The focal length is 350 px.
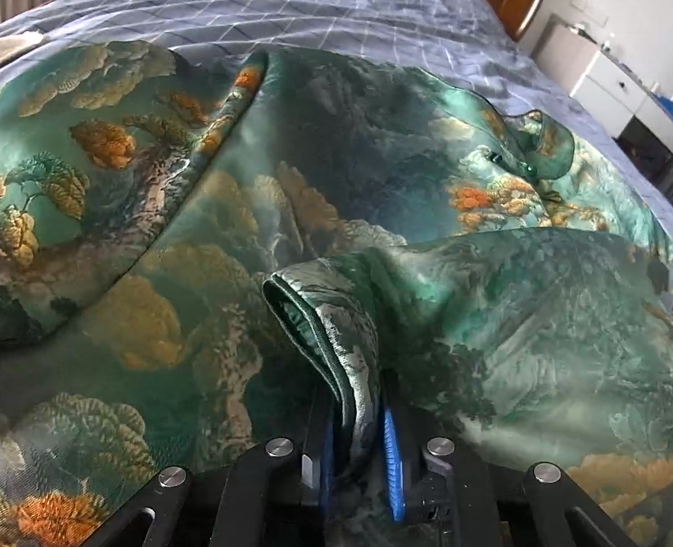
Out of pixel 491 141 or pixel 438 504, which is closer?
pixel 438 504

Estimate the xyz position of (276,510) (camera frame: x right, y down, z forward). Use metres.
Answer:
(-0.013, 0.049, 0.060)

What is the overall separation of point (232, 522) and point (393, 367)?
69mm

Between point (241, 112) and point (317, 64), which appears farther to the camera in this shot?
point (317, 64)

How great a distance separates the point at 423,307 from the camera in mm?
109

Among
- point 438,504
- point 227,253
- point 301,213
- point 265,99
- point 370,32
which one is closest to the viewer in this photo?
point 438,504

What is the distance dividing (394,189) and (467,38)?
2.849 feet

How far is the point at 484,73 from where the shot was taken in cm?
46.2

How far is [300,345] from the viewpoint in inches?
3.71

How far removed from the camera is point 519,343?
108 millimetres

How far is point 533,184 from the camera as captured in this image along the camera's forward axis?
0.199 metres

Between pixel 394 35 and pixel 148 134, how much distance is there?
0.513m

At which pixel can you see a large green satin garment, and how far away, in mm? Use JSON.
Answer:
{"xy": [219, 234], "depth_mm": 105}

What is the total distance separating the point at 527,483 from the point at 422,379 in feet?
0.168

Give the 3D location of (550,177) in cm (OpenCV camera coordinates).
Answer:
(15.4, -7.2, 21.2)

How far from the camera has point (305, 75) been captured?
171 mm

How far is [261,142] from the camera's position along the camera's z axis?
5.29 inches

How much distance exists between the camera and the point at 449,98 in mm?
217
